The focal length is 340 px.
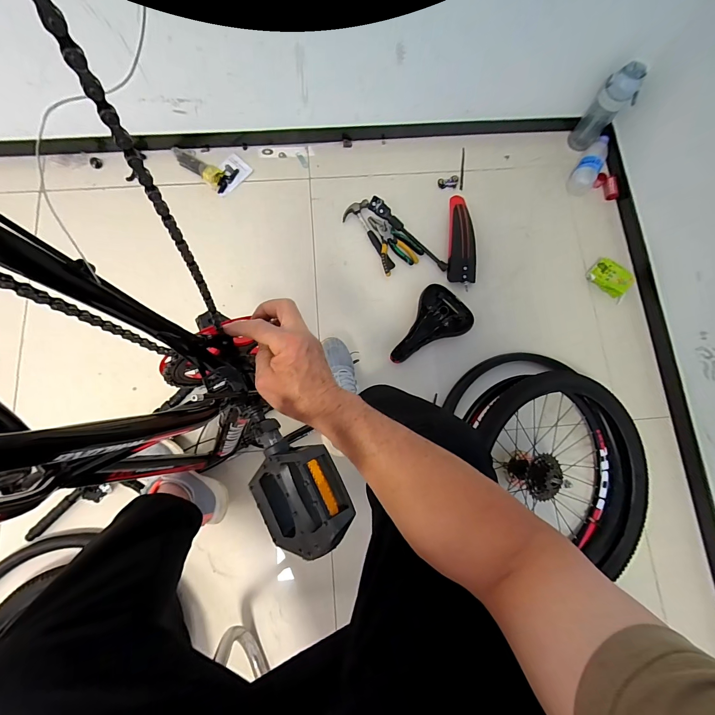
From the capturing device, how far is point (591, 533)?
2.810 ft

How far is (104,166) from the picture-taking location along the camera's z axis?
1.006 m

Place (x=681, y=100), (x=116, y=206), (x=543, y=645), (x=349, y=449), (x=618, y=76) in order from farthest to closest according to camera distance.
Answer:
1. (x=116, y=206)
2. (x=618, y=76)
3. (x=681, y=100)
4. (x=349, y=449)
5. (x=543, y=645)

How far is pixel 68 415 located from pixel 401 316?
897 millimetres

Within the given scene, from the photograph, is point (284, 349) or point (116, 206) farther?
point (116, 206)

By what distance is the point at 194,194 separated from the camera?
101.0 cm

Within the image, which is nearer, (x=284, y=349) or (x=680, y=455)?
(x=284, y=349)

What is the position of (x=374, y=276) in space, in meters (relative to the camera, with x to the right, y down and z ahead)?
(0.047, -0.227, 0.963)

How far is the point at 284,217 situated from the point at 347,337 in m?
0.414

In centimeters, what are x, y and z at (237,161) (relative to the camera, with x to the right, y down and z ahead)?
(-35.6, -58.3, 102.6)

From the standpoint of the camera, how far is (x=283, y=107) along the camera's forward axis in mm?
934

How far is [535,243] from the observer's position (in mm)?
1005

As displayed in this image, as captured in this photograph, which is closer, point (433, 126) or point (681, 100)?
point (681, 100)

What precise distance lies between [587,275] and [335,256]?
71.0 cm

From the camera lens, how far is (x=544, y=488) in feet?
2.530

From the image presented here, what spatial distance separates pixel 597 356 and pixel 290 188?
1.013m

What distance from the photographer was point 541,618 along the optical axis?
0.237 meters

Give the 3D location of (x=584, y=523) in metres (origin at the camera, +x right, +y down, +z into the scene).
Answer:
(0.577, 0.423, 0.874)

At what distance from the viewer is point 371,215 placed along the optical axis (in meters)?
0.990

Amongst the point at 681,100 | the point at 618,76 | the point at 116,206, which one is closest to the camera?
the point at 681,100

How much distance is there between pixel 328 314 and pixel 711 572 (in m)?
1.100

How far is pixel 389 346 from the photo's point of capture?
924 mm

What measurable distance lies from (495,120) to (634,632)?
1.182 metres
